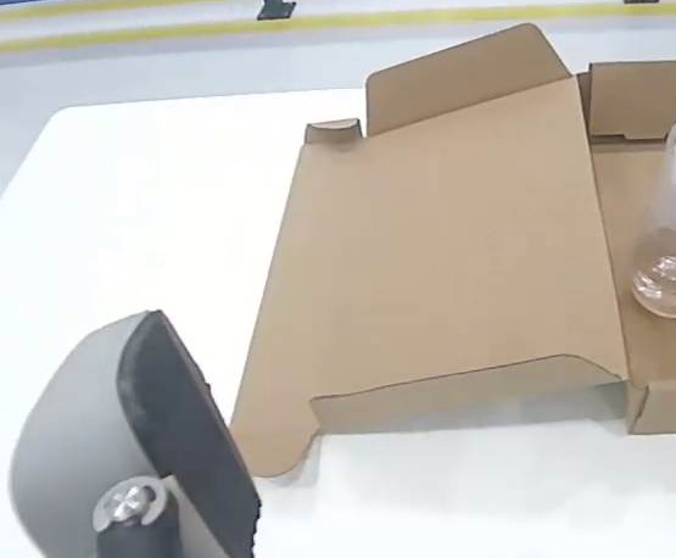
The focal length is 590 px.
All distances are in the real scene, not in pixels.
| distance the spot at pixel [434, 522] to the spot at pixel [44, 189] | 20.4 in |
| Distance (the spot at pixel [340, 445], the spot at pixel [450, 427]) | 3.0 in |
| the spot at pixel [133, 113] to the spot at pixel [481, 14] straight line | 74.4 in |
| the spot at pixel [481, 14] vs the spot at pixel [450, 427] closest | The spot at pixel [450, 427] |
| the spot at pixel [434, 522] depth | 13.8 in |
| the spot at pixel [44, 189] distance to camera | 25.8 in |
